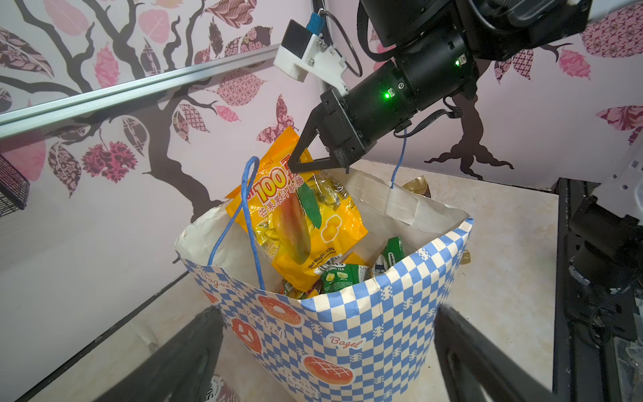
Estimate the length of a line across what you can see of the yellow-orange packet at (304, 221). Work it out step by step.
True span ≈ 14.6 cm
Opposite edges: (258, 169), (334, 256)
Span in pixels = sqrt((334 - 258)^2 + (256 - 169)^2) = 116 px
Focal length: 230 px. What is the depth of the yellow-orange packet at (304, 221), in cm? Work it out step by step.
Depth = focal length * true span / span in pixels = 230 * 14.6 / 116 = 28.9 cm
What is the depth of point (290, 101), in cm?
81.9
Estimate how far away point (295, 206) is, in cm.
29.5
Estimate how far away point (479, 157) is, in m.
0.710
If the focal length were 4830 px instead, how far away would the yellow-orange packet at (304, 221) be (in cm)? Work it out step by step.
Depth = focal length * true span / span in pixels = 4830 * 14.6 / 116 = 607.9 cm
